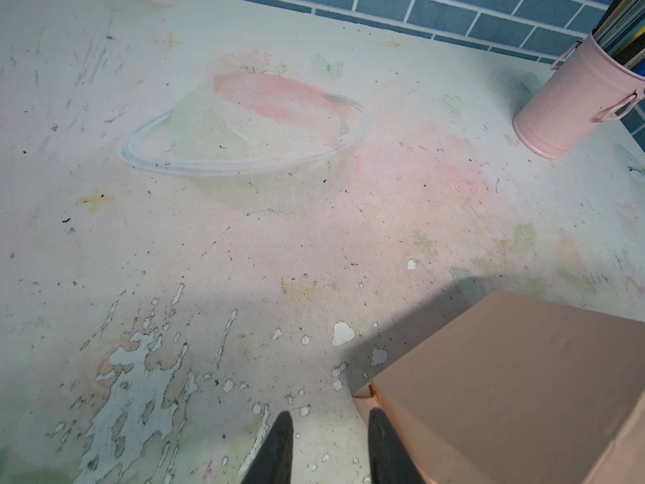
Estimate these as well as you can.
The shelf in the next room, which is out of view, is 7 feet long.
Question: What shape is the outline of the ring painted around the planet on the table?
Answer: The painted ring is a tilted oval.

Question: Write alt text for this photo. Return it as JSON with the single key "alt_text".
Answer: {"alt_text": "A robot gripper over a worn, painted tabletop with a faded ringed planet, a box at the lower right and a pink bucket near a blue tiled wall."}

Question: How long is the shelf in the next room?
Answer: 7 feet

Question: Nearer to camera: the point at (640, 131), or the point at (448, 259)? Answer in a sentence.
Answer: Pretty sure it's the point at (448, 259).

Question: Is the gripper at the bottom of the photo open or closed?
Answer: Open

